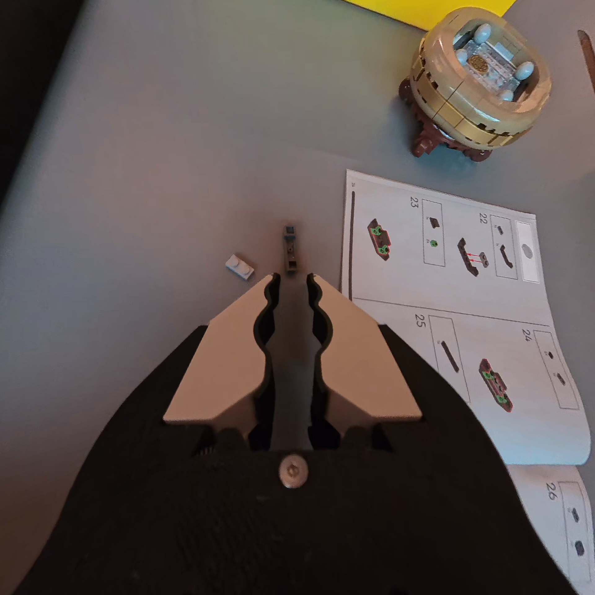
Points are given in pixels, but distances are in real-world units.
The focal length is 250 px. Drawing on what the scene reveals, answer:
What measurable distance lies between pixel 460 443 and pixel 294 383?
0.323 feet

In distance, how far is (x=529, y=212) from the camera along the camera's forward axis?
0.222 m

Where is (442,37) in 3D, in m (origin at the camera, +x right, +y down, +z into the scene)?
(0.094, -0.169, 0.162)

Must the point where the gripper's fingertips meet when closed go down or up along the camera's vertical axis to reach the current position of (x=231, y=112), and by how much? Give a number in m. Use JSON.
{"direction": "up", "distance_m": 0.120}

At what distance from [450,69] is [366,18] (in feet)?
0.474

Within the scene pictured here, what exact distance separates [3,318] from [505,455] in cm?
29.4

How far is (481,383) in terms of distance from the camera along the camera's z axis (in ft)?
0.541

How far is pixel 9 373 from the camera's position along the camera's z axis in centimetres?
11.9

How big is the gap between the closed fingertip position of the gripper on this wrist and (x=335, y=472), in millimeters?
114

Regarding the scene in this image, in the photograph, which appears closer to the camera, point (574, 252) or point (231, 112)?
point (231, 112)

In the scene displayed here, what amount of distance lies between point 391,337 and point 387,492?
0.166ft

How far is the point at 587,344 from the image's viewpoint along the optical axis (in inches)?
7.91

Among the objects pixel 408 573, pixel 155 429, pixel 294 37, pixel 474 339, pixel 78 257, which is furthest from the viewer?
pixel 294 37

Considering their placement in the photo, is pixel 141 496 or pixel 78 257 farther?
pixel 78 257

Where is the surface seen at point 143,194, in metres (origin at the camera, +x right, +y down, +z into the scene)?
(-0.094, -0.063, 0.153)

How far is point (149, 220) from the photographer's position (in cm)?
15.0

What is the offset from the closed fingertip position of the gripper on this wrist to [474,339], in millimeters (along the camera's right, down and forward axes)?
(126, 43, 23)

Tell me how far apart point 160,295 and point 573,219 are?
0.354 meters

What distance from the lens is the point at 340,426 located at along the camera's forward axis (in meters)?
0.072

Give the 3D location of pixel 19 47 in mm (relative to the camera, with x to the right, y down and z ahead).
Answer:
(-155, -139, 139)

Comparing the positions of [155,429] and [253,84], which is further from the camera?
[253,84]

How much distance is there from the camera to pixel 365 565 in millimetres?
39

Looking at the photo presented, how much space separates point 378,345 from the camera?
0.085 meters

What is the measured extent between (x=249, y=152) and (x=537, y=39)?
0.388 m

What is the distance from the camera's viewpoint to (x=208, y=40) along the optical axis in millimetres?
190

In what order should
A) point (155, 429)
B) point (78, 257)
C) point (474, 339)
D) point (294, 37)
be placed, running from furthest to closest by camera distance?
1. point (294, 37)
2. point (474, 339)
3. point (78, 257)
4. point (155, 429)

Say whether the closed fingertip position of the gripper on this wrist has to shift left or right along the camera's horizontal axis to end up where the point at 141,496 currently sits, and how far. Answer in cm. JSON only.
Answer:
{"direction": "left", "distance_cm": 2.8}
